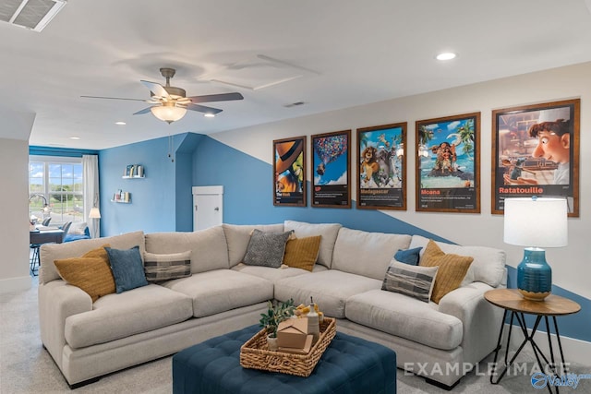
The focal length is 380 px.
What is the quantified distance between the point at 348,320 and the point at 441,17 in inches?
91.1

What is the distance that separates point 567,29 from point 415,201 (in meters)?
1.98

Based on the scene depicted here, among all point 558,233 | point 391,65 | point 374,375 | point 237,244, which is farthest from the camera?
point 237,244

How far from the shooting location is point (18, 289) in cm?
516

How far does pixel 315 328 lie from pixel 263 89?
2424 millimetres

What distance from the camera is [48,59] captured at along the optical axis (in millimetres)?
2812

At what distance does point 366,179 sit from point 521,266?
1.95 meters

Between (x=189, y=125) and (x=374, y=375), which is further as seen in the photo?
(x=189, y=125)

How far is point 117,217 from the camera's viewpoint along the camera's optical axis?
852cm

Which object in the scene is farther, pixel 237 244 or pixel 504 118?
pixel 237 244

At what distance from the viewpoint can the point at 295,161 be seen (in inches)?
200

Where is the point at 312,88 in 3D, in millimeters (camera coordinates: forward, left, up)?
(3668, -165, 1053)

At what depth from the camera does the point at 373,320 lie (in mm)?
2898

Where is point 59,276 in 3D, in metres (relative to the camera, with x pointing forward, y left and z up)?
(3.22, 2.01, -0.67)

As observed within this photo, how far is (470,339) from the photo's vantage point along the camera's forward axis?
2.70 meters

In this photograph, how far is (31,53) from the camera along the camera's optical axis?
2.70 meters

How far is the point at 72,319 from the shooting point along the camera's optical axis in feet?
8.58

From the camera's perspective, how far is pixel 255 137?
5.65 meters

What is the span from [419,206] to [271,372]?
2.53m

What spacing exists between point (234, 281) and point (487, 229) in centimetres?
238

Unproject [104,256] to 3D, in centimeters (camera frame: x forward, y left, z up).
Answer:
(326, 164, -52)

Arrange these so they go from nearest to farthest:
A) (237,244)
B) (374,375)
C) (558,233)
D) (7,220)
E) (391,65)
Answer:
1. (374,375)
2. (558,233)
3. (391,65)
4. (237,244)
5. (7,220)

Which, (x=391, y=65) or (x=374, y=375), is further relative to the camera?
(x=391, y=65)
